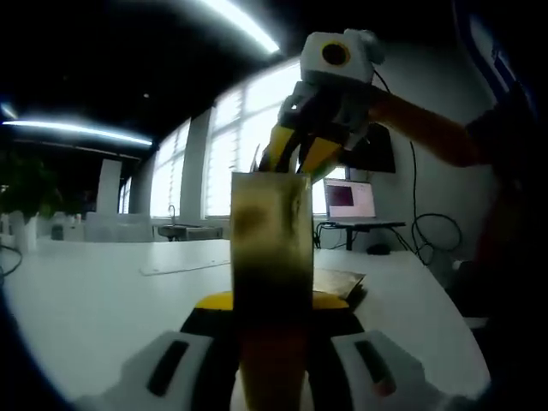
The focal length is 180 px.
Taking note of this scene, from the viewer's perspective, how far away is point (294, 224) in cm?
7.5

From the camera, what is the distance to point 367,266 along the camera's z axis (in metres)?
0.489

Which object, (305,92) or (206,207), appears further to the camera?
(206,207)

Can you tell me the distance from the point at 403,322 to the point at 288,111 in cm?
28.7

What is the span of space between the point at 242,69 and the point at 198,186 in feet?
6.315

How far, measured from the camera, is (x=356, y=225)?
73.7cm

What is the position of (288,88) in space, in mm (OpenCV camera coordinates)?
(137, -1317, 1689)

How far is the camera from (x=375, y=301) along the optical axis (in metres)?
0.240

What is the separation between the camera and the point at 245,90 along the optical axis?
2.128 meters

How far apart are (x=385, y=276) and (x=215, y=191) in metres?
2.210

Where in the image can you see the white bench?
[94,300]

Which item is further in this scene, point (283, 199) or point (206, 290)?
point (206, 290)

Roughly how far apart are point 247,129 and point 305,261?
2.202 meters

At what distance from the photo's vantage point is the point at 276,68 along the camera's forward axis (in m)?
1.781

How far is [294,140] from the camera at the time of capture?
0.154 m

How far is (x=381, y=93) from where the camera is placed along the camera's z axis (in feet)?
0.659

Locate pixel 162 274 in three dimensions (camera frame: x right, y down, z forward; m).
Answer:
(-0.279, 0.162, 0.359)

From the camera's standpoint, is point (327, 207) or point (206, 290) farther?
point (327, 207)
